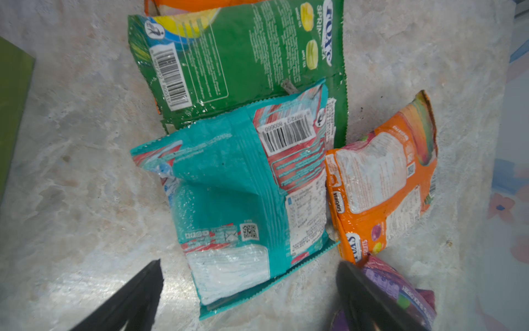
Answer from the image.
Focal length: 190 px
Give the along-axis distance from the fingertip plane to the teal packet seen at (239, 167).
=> 0.03 m.
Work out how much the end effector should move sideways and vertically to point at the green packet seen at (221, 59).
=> Left: 0.02 m and up: 0.09 m.
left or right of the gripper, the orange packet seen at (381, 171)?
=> Right.
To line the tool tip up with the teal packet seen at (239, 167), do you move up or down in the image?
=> Up.
